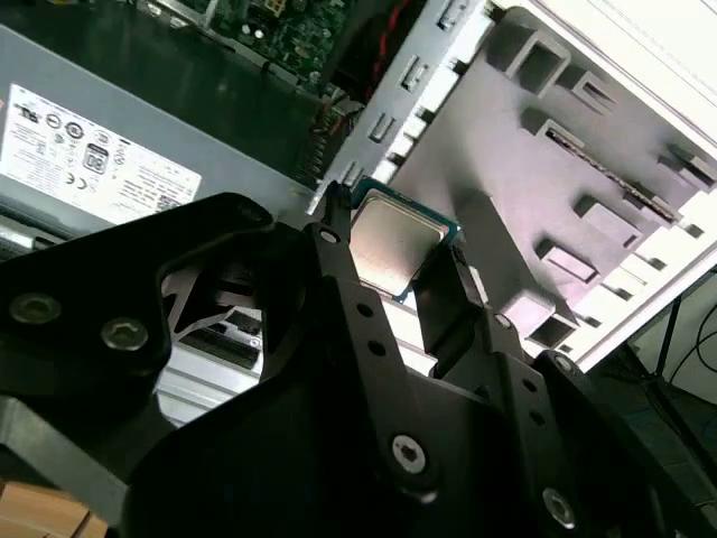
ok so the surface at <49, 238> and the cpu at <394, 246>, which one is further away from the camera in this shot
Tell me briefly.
Farther: the surface at <49, 238>
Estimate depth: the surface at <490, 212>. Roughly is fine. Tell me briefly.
I'd say 334mm.
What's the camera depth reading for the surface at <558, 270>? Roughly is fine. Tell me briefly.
397mm.
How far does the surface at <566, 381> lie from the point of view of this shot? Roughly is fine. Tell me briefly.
It's roughly 108mm from the lens.
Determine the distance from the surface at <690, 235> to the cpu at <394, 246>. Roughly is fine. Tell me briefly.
367mm
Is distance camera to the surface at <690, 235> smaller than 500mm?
yes
